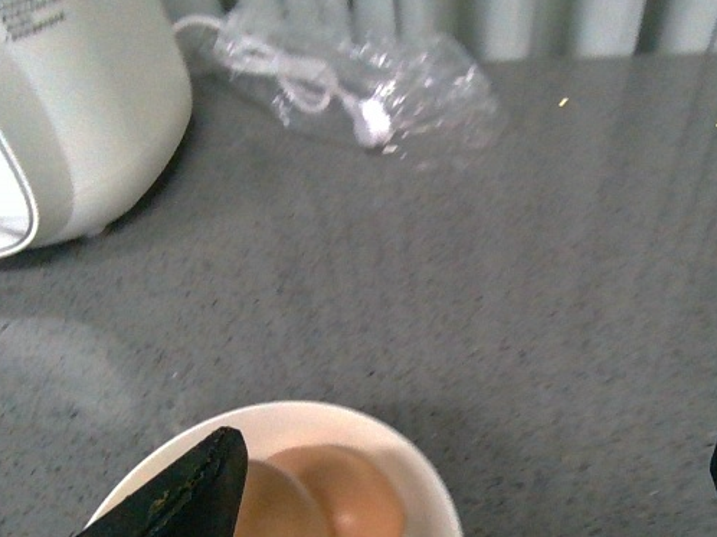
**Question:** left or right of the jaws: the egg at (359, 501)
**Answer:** left

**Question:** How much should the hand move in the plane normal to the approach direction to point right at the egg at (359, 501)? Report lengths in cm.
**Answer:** 2.9 centimetres to the left and 7.5 centimetres down

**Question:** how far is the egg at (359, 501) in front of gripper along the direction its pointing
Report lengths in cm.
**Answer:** ~5.5 centimetres

